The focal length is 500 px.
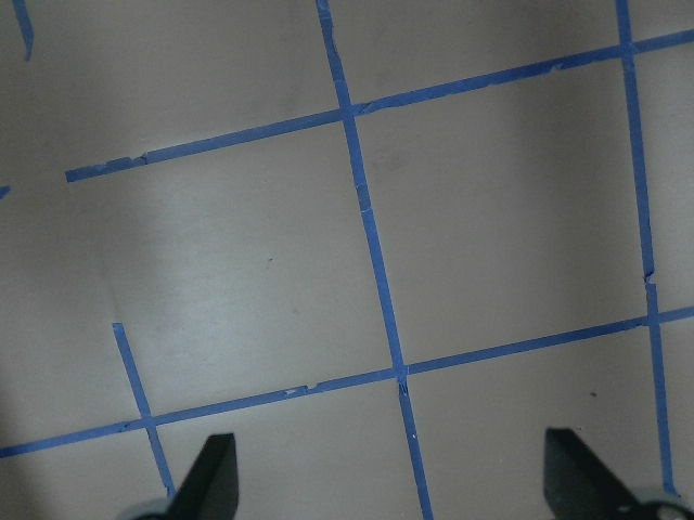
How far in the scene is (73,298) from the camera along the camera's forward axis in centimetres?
45.2

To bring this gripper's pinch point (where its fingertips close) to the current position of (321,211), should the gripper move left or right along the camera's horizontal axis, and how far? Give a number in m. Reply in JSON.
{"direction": "left", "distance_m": 0.039}

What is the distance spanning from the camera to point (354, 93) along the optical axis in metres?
0.417

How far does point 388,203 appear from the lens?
43.6 cm

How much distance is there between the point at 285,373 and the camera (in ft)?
1.532

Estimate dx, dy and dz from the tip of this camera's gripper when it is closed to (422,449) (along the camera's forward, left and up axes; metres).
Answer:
(0.324, -0.056, -0.126)

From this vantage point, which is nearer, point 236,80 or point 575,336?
point 236,80

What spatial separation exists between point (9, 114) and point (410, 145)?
34.0 cm

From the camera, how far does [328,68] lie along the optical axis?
0.413 metres

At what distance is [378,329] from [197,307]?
16.6 centimetres

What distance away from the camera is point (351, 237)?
0.442 metres

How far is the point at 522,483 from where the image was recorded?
0.492 meters

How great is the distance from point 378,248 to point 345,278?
0.133 ft

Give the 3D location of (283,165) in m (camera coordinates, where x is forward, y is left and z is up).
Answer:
(0.429, 0.060, 0.078)

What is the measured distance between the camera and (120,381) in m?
0.468

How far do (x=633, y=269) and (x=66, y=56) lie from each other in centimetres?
52.0

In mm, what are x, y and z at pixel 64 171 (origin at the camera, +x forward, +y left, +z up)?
(429, 248, 73)

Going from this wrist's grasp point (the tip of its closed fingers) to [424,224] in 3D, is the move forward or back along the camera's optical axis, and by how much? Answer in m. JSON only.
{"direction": "forward", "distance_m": 0.280}

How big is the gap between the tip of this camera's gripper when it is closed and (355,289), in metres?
0.294

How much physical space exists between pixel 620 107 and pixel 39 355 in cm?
56.1

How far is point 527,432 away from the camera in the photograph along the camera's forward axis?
1.578 ft

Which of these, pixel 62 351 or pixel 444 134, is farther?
pixel 62 351

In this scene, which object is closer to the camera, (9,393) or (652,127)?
(652,127)

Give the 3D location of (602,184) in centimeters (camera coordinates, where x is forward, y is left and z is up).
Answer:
(43.4, -21.6, 6.3)

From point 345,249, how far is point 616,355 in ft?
0.890
